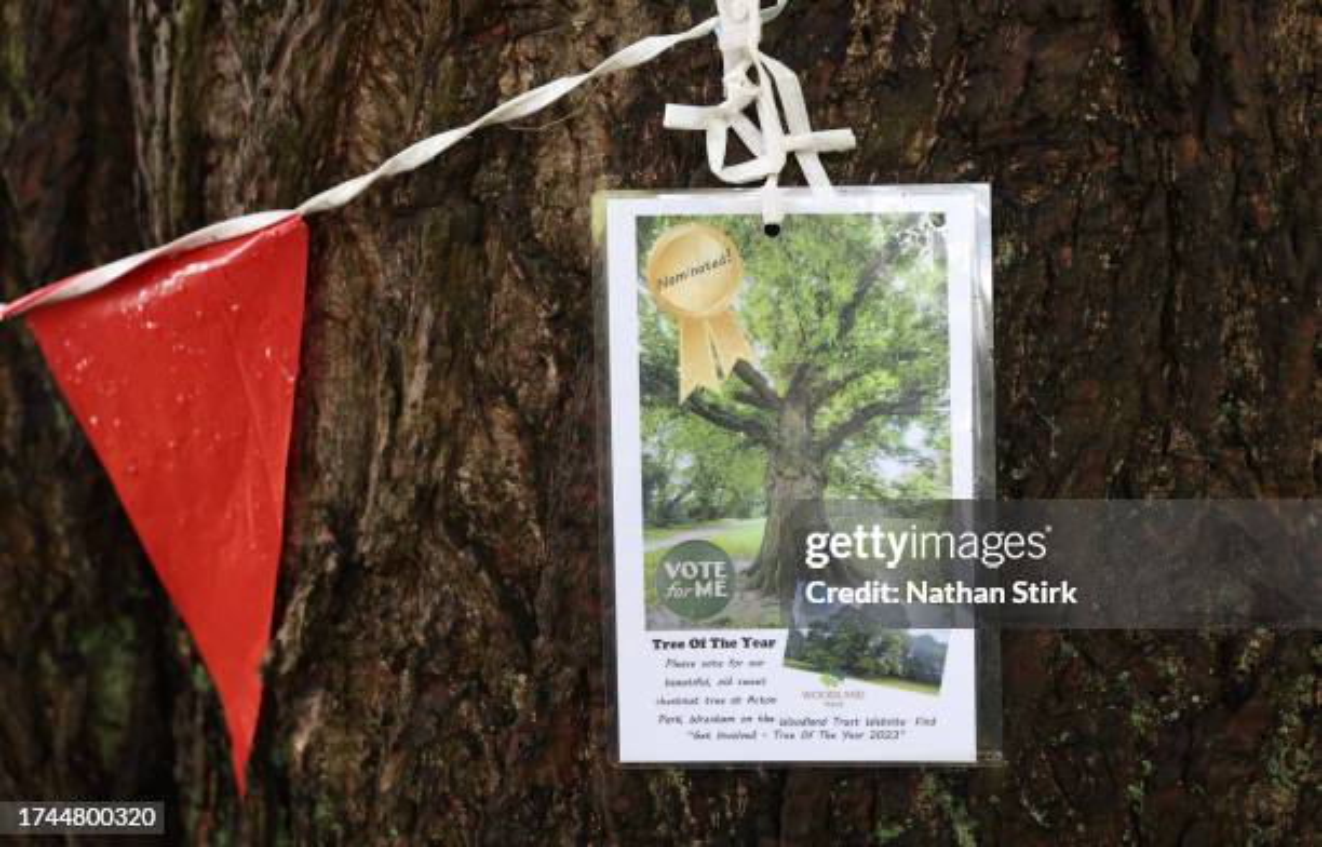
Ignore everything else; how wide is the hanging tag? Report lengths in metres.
0.194 m.
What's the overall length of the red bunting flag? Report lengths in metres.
0.292 m.
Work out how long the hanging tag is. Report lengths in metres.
0.292 m.
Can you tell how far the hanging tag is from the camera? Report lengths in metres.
0.987 m.
